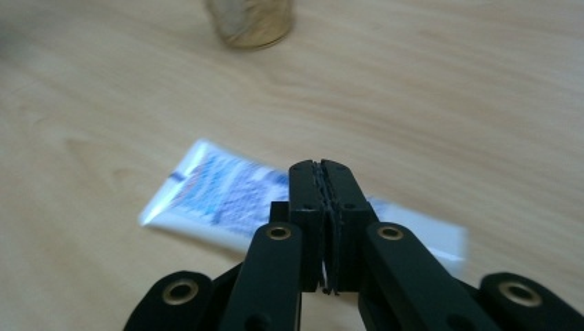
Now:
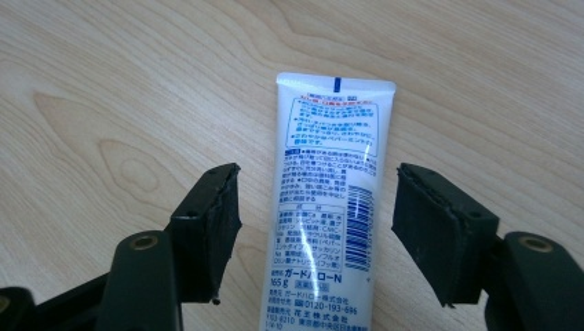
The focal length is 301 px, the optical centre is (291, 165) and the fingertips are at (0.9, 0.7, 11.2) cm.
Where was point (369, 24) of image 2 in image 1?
[334, 74]
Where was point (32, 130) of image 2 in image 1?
[61, 167]
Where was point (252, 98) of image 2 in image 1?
[242, 131]
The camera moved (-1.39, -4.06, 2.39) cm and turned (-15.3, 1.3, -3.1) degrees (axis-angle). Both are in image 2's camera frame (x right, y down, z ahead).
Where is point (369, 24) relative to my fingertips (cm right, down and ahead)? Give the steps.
Same point in image 1: (334, 74)
Lens distortion: small
Without the rotation = (334, 74) rotated by (15.3, -1.3, 3.1) degrees = (340, -21)
Parallax in y = -21 − 24 = -45 px
Pixels from centre = -21 − 165 = -186 px
Depth = (focal length × move down − pixels from centre × move ahead) ÷ parallax = (301 × (-4.06) − (-186) × 2.39) ÷ (-45) = (-1222.06 − (-444.54)) ÷ (-45) = -777.52 ÷ (-45) = 17.3 cm
Right of the camera = (x − centre x) × depth ÷ focal length = (369 − 291) × 17.3 ÷ 301 = 4.5 cm
Down from the camera = (y − centre y) × depth ÷ focal length = (24 − 165) × 17.3 ÷ 301 = -8.1 cm
Offset = (right, down, depth) − fingertips = (4.5, -8.1, 17.3) − (0.9, 0.7, 11.2) = (3.6, -8.8, 6.1) cm
Between the fingers? no
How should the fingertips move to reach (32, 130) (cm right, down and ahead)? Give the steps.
Same point in image 1: (61, 167)
Lens distortion: small
Without the rotation = (61, 167) rotated by (15.3, -1.3, 3.1) degrees = (43, 70)
Parallax in y = 70 − 130 = -60 px
Pixels from centre = 70 − 165 = -95 px
Depth = (focal length × move down − pixels from centre × move ahead) ÷ parallax = (301 × (-4.06) − (-95) × 2.39) ÷ (-60) = (-1222.06 − (-227.05)) ÷ (-60) = -995.01 ÷ (-60) = 16.6 cm
Right of the camera ≈ -14.5 cm
Down from the camera ≈ -1.9 cm
Offset = (right, down, depth) − fingertips = (-14.5, -1.9, 16.6) − (0.9, 0.7, 11.2) = (-15.4, -2.6, 5.4) cm
Between the fingers? no
